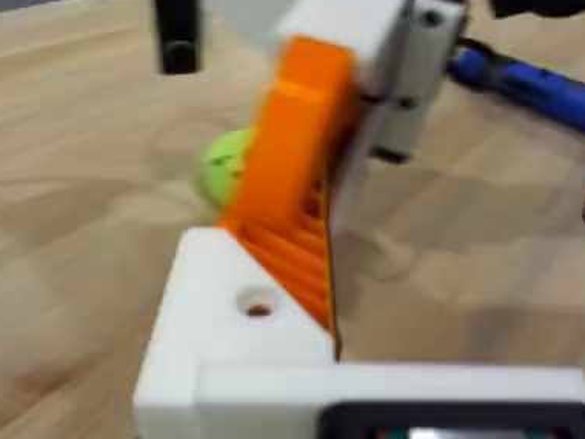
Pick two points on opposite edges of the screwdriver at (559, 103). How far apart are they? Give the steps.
Real span ≈ 4.3 cm
Endpoints: (554, 119), (569, 78)
Apparent span = √((569 - 554)² + (119 - 78)²) = 44 px
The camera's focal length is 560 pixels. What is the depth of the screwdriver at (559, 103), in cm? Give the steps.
Depth = focal length × real span / apparent span = 560 × 4.3 / 44 = 54.7 cm
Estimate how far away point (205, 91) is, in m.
0.523
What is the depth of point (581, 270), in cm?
41.8
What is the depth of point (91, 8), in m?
0.614
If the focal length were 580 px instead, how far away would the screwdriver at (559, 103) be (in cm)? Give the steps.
Depth = focal length × real span / apparent span = 580 × 4.3 / 44 = 56.7 cm
